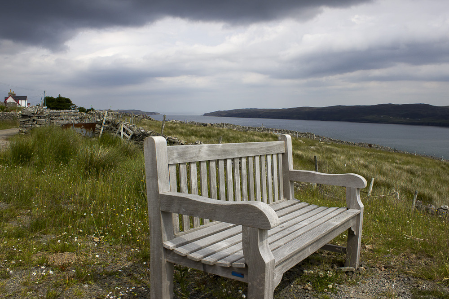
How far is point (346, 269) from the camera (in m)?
2.676
